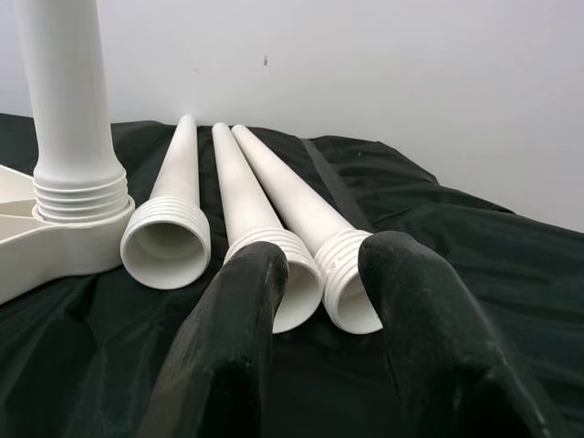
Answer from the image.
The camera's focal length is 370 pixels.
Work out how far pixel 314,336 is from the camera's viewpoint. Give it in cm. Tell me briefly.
Pixel 314,336 has a depth from the camera of 18.0 centimetres.
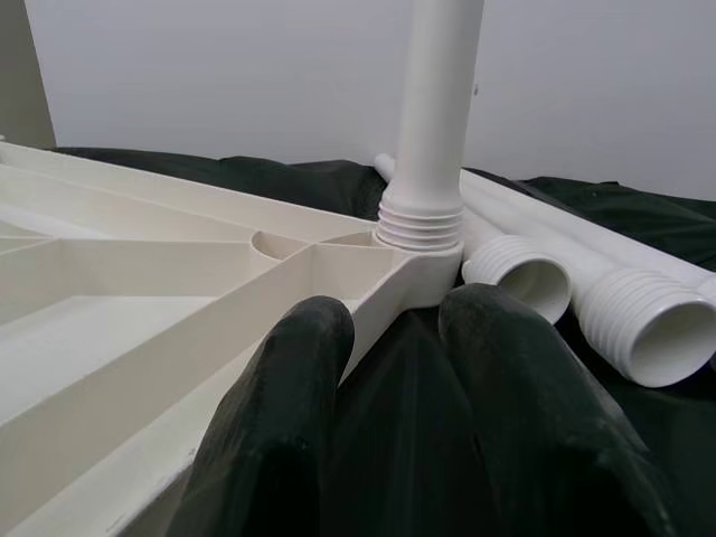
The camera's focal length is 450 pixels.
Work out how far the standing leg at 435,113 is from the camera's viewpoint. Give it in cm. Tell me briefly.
The standing leg at 435,113 has a depth from the camera of 23.4 centimetres.
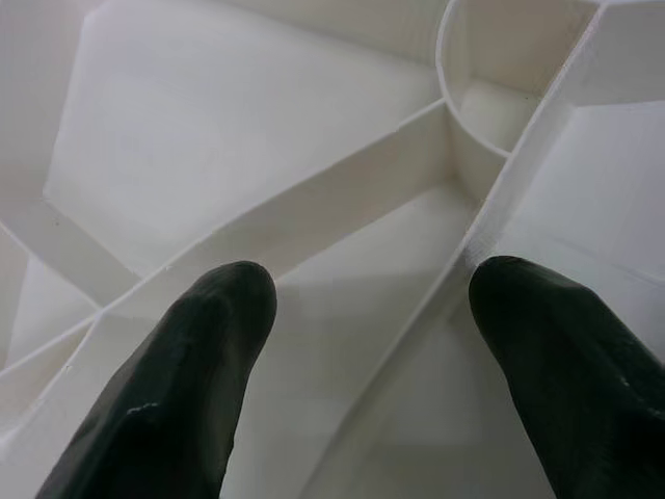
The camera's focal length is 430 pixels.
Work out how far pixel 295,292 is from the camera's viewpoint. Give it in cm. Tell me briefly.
Pixel 295,292 has a depth from the camera of 12.2 centimetres.
